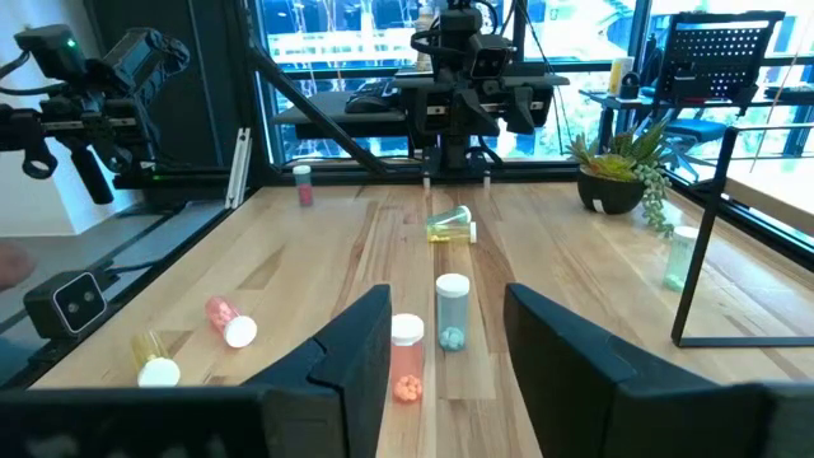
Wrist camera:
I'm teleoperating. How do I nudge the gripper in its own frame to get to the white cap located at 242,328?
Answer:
161 mm to the left, 150 mm down and 207 mm forward
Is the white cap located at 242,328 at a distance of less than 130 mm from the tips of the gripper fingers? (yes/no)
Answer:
no
